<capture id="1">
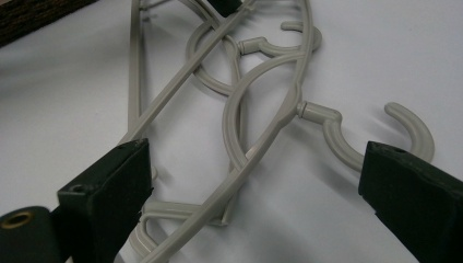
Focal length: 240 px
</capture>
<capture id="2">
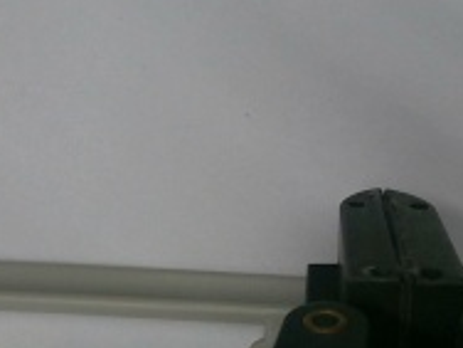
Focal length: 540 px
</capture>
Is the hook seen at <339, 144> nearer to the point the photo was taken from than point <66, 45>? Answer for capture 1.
yes
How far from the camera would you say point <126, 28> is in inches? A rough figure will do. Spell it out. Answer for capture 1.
eleven inches
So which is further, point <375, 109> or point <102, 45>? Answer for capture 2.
point <102, 45>
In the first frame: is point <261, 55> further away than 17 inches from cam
no
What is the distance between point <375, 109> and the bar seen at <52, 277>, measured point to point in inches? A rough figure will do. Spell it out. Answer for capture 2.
three inches
